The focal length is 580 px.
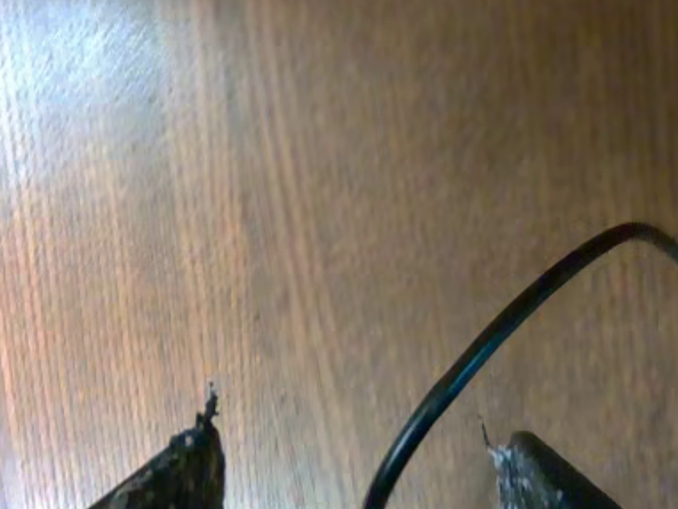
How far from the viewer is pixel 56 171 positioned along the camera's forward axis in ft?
0.56

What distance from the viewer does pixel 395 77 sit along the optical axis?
138 mm

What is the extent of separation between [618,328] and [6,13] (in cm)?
18.3

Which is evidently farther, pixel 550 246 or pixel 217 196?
pixel 217 196

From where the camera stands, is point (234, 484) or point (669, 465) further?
point (234, 484)

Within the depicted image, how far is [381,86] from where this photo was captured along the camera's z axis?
0.457ft

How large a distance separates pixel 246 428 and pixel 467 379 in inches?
2.45

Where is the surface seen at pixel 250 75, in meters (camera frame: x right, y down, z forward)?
(-0.022, -0.046, 0.149)

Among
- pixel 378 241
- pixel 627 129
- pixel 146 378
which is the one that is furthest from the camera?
pixel 146 378

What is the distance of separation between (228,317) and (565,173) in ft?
0.30

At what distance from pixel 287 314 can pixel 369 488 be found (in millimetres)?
50

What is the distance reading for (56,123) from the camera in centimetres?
16.7

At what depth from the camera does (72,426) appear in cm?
17.7

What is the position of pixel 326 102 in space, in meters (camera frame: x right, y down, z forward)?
(-0.003, -0.038, 0.144)

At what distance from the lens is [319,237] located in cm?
14.8

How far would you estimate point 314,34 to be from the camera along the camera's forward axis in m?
0.14

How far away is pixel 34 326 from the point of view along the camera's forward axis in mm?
178

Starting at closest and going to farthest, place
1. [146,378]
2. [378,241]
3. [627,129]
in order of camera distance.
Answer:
[627,129] < [378,241] < [146,378]

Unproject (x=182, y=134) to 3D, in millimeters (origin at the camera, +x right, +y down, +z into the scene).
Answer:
(-41, -32, 156)

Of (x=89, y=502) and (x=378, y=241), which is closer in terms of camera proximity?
(x=378, y=241)

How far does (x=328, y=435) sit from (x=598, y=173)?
9.4 cm

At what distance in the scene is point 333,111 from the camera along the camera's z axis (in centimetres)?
14.3

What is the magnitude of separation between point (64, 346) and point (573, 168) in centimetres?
14.9
